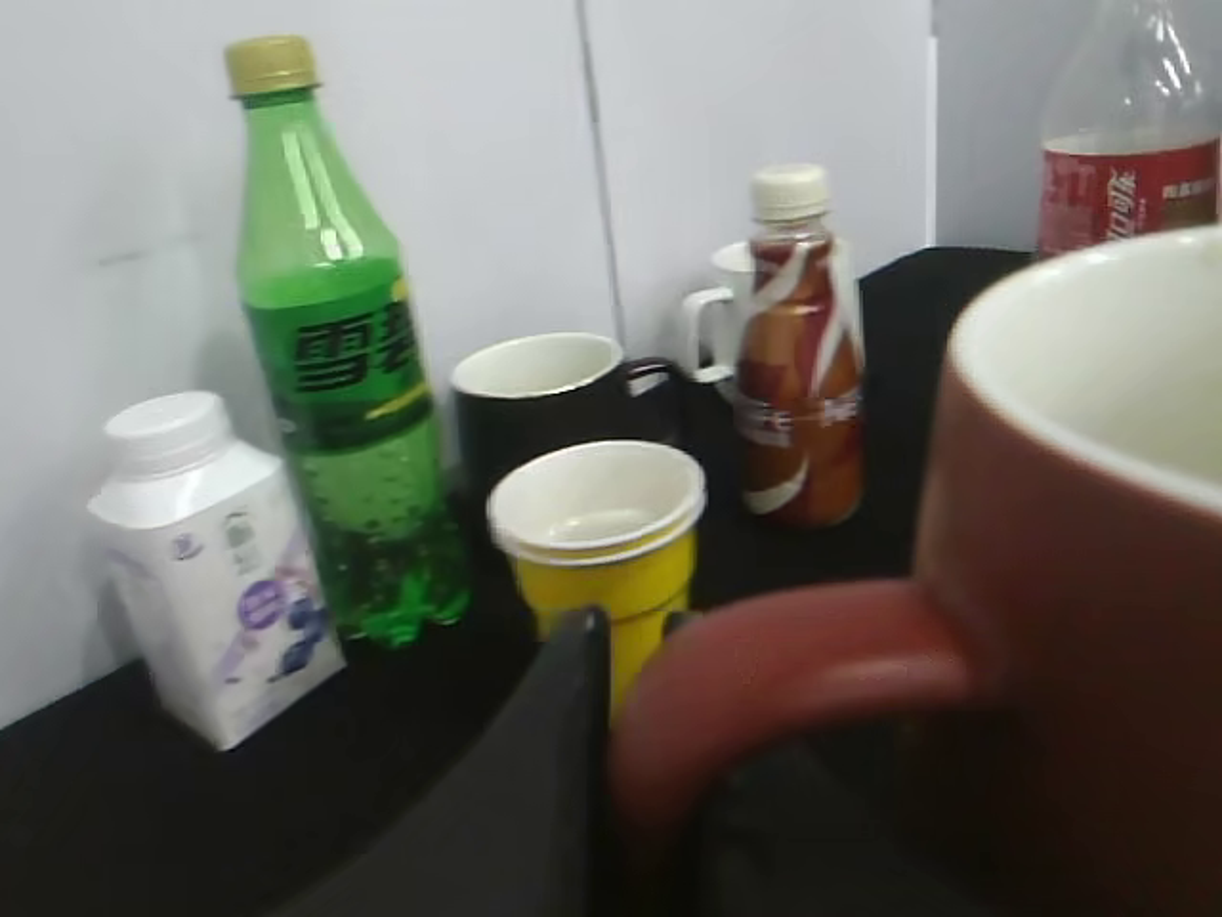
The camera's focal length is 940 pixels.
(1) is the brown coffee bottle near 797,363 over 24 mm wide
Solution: Yes.
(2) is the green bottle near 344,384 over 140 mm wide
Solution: No.
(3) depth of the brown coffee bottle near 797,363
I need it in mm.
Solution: Approx. 413 mm.
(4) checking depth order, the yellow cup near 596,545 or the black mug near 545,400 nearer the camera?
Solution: The yellow cup.
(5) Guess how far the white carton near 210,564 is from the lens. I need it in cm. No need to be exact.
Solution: Approx. 33 cm.
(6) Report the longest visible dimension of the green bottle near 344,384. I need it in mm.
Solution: Approx. 232 mm.
